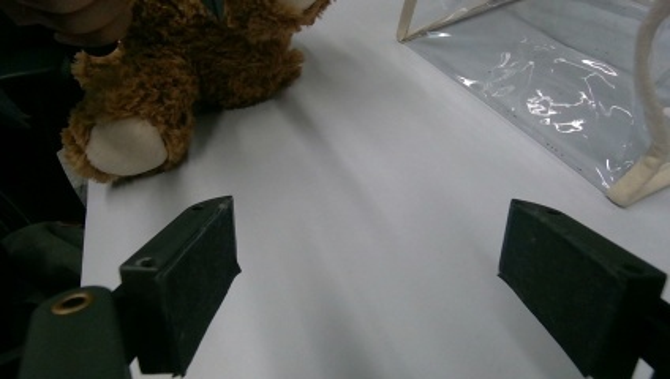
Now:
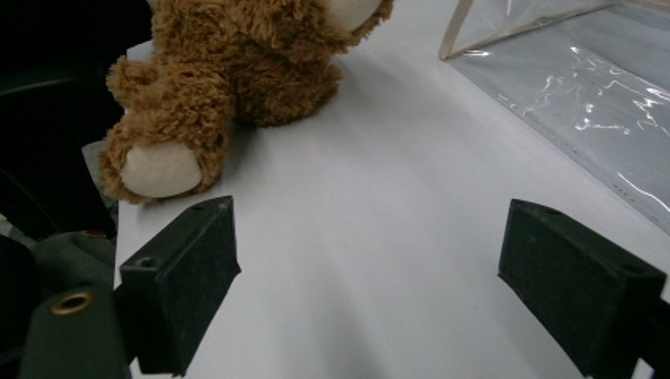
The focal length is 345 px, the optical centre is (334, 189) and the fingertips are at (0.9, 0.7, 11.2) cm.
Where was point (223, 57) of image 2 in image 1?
[183, 39]
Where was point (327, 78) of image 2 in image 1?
[289, 60]
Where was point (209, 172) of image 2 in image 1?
[174, 149]
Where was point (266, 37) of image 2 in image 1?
[222, 17]
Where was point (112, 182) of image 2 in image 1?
[78, 160]
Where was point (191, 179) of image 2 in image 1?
[157, 156]
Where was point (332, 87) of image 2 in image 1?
[295, 69]
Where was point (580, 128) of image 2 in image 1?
[533, 104]
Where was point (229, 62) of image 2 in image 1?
[190, 44]
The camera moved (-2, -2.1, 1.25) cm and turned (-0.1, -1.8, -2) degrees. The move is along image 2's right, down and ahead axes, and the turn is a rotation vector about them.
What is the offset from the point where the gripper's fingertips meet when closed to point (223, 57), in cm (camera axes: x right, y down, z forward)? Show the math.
Match in image 1: (183, 39)
Lens distortion: small
Corrected for the turn = (183, 39) rotated by (0.1, 1.8, 2) degrees = (201, 35)
Shift in x = 201 − 223 = -22 px
Pixels from centre = 201 − 334 = -133 px
Depth = (focal length × move right − pixels from centre × move ahead) / shift = (345 × (-2) − (-133) × 1.25) / (-22) = (-690 − (-166.25)) / (-22) = -523.75 / (-22) = 23.8 cm
Right of the camera = (x − centre x) × depth / focal length = (223 − 334) × 23.8 / 345 = -7.7 cm
Down from the camera = (y − centre y) × depth / focal length = (57 − 189) × 23.8 / 345 = -9.1 cm
From the fingertips = (right, down, depth) − fingertips = (-7.7, -9.1, 23.8) − (0.9, 0.7, 11.2) = (-8.6, -9.8, 12.6) cm
Between the fingers? no
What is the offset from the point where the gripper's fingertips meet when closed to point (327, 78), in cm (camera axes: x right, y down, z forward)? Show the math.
Match in image 1: (289, 60)
Lens distortion: small
Corrected for the turn = (289, 60) rotated by (0.1, 1.8, 2) degrees = (304, 58)
Shift in x = 304 − 327 = -23 px
Pixels from centre = 304 − 334 = -30 px
Depth = (focal length × move right − pixels from centre × move ahead) / shift = (345 × (-2) − (-30) × 1.25) / (-23) = (-690 − (-37.5)) / (-23) = -652.5 / (-23) = 28.4 cm
Right of the camera = (x − centre x) × depth / focal length = (327 − 334) × 28.4 / 345 = -0.6 cm
Down from the camera = (y − centre y) × depth / focal length = (78 − 189) × 28.4 / 345 = -9.1 cm
From the fingertips = (right, down, depth) − fingertips = (-0.6, -9.1, 28.4) − (0.9, 0.7, 11.2) = (-1.5, -9.8, 17.2) cm
Between the fingers? no
